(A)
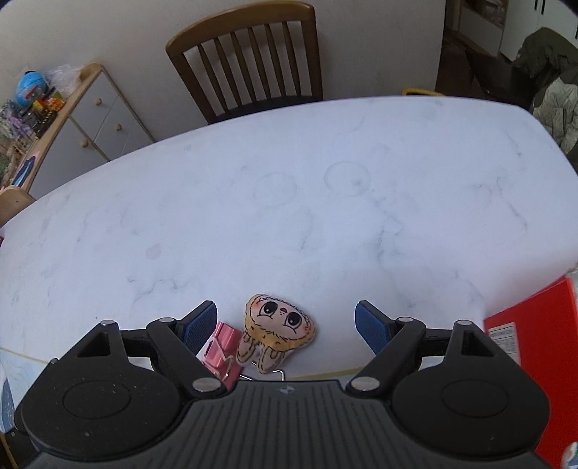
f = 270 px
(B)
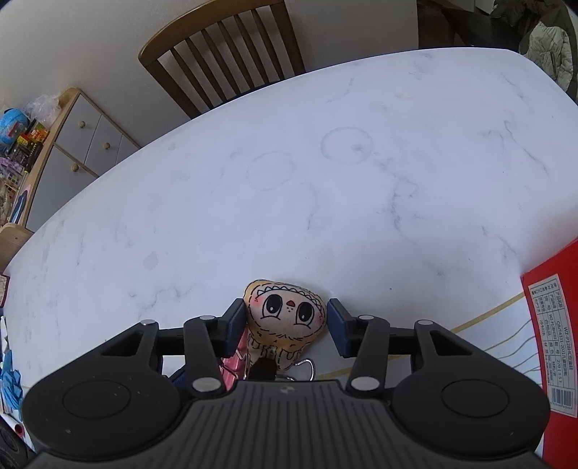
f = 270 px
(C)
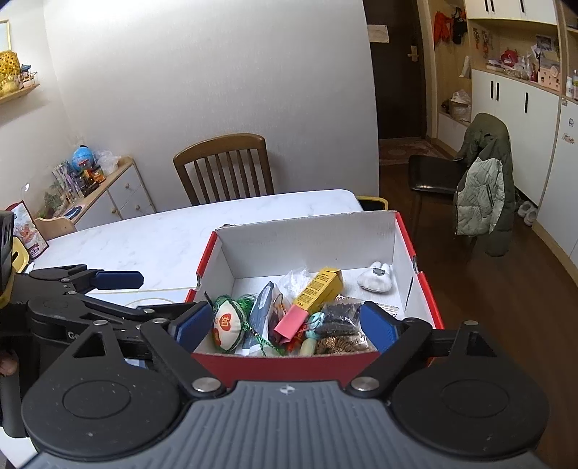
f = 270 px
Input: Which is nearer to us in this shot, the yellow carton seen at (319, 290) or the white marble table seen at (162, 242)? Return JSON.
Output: {"answer": "yellow carton"}
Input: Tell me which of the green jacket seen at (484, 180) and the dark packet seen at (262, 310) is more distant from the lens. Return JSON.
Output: {"answer": "green jacket"}
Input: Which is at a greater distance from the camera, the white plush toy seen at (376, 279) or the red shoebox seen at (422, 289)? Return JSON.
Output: {"answer": "white plush toy"}
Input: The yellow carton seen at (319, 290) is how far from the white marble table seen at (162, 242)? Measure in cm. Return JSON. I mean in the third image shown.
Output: {"answer_cm": 42.7}
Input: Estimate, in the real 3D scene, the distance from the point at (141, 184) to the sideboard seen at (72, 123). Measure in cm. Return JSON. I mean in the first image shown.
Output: {"answer_cm": 56.4}
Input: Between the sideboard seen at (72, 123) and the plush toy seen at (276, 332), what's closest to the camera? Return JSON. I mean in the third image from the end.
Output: {"answer": "plush toy"}
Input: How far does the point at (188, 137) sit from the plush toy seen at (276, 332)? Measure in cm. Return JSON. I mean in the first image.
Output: {"answer_cm": 28.2}
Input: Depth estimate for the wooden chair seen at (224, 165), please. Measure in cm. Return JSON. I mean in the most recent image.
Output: {"answer_cm": 124.4}
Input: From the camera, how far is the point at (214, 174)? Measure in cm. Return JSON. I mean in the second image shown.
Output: {"answer_cm": 25.4}
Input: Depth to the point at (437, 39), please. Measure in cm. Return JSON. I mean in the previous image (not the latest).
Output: {"answer_cm": 125.8}
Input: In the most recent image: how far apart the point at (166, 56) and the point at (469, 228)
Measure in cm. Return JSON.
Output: {"answer_cm": 164.2}
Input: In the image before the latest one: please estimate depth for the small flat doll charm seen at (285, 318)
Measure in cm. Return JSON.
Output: {"answer_cm": 13.1}
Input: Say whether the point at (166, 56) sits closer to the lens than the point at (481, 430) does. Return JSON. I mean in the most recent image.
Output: {"answer": false}
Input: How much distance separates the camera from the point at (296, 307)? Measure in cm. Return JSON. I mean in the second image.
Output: {"answer_cm": 13.4}
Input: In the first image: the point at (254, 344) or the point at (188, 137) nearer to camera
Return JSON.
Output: {"answer": "point at (254, 344)"}
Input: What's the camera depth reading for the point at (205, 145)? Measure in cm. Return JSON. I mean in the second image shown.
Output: {"answer_cm": 27.4}
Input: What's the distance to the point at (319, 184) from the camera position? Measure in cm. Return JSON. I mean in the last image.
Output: {"answer_cm": 139.7}
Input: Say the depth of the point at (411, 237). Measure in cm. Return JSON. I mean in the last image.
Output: {"answer_cm": 137.5}
